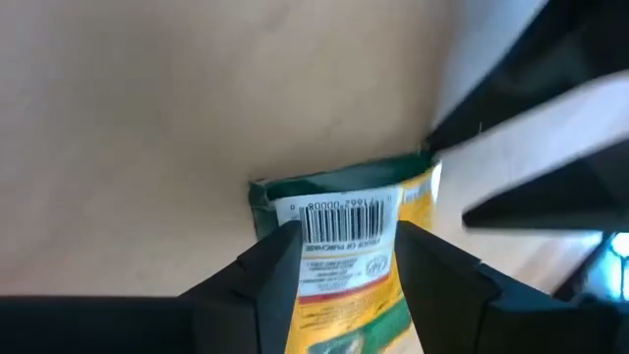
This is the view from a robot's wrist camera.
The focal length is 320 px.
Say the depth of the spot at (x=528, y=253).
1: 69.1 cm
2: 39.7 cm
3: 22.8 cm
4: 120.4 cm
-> 3
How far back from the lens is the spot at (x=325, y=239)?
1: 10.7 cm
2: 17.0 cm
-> 1
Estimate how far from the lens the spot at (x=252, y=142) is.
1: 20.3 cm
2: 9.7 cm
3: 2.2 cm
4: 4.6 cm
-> 2
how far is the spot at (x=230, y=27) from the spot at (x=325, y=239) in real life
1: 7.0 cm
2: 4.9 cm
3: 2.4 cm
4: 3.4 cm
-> 1
